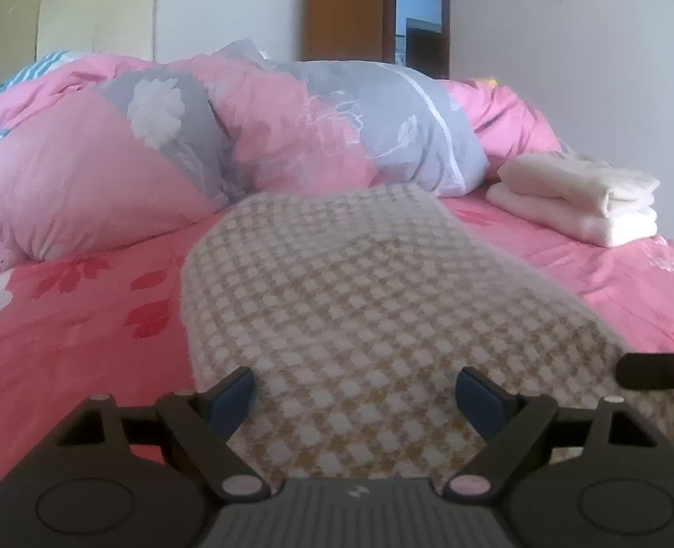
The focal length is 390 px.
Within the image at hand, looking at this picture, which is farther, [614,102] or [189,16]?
[189,16]

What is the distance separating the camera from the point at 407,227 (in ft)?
0.855

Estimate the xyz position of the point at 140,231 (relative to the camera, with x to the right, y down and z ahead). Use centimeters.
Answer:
(-29.2, -6.4, 52.0)

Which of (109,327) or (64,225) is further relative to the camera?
(64,225)

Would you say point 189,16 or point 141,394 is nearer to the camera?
point 141,394

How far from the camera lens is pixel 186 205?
0.563 m

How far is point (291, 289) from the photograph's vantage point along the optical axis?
8.33 inches

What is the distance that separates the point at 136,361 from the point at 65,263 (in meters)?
0.304

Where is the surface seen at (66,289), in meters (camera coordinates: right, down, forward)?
(-0.348, 0.017, 0.407)

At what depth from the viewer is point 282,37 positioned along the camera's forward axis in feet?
7.676

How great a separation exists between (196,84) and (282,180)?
219 millimetres

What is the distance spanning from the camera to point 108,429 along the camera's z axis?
0.071 m

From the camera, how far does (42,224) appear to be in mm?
431

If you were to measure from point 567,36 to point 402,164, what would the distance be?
4.574 ft

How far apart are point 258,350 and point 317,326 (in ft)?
0.107

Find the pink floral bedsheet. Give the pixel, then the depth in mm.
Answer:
(70, 343), 297 mm

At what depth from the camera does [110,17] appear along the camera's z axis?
158.5cm

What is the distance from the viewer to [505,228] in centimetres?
59.3
